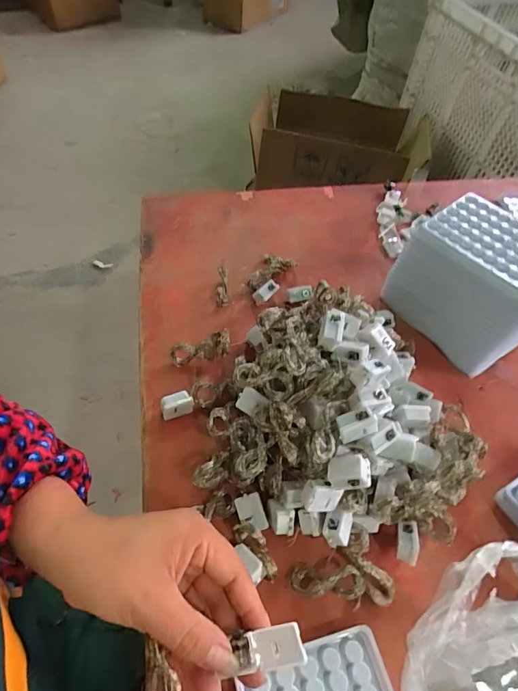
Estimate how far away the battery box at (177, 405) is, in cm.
37.3
